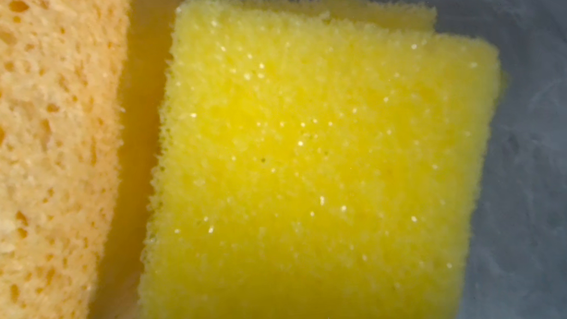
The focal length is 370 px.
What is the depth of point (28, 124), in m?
0.09
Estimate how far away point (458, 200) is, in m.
0.08
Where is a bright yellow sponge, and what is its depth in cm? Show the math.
Location: (325, 122)
Endpoints: (149, 229), (461, 279)
Size in the image = sqrt((461 - 149)^2 + (279 - 229)^2) = 316 px
True size ≈ 6.8 cm
Distance = focal length * true size / size in the image = 370 * 6.8 / 316 = 8.0 cm
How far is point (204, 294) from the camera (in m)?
0.08
